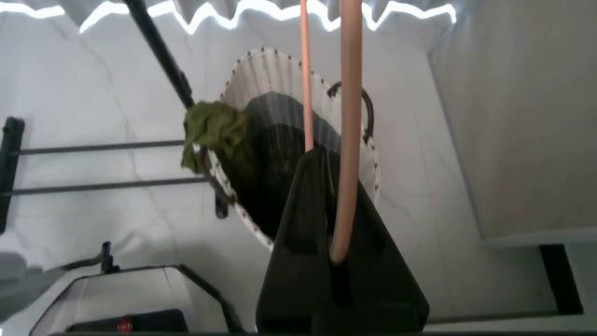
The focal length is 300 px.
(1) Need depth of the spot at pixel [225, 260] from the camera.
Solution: Somewhere near 1002 millimetres.
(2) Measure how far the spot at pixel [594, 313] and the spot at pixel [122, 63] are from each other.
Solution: Close to 1809 millimetres.
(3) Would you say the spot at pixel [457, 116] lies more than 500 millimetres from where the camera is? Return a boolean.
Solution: true
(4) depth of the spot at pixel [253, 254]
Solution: I'd estimate 1012 millimetres.
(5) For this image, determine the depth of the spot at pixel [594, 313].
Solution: The camera is 904 millimetres from the spot at pixel [594, 313].
